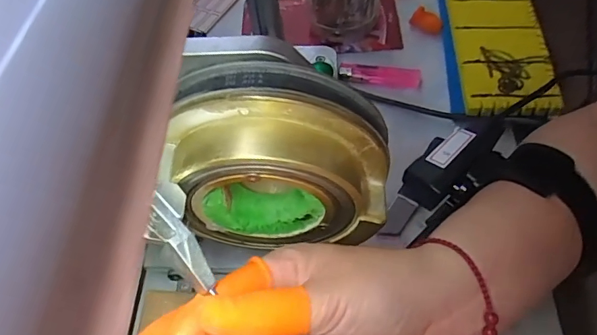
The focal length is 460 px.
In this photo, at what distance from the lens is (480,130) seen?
1.014 ft

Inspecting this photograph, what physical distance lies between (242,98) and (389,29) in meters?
0.34

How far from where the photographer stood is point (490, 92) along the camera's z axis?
0.41 m

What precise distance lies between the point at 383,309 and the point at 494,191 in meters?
0.11

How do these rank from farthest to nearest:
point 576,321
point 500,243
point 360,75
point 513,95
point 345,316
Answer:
point 360,75 > point 513,95 > point 576,321 > point 500,243 > point 345,316

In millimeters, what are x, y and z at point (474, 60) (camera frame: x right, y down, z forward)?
(160, -98, 425)

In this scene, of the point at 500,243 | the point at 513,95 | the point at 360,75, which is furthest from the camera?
the point at 360,75

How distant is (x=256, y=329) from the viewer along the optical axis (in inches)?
7.16

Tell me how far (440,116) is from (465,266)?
23.1 cm

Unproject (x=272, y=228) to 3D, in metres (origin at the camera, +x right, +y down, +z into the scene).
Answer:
(-0.014, 0.033, 0.247)

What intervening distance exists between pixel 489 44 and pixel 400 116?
0.351ft

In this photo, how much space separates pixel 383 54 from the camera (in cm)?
47.0

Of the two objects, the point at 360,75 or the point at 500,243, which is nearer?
the point at 500,243

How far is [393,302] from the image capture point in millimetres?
194

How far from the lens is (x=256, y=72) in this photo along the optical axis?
7.73 inches

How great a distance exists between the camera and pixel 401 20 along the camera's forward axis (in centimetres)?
49.2

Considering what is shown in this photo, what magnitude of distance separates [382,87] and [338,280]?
28.5cm

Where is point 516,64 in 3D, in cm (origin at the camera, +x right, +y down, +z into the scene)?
(19.4, -9.2, 41.7)

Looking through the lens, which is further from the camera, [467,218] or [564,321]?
[564,321]

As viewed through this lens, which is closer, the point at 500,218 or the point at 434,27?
the point at 500,218

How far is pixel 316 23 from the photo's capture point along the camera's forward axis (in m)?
0.46

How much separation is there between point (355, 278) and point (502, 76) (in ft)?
0.96

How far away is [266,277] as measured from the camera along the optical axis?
8.24 inches
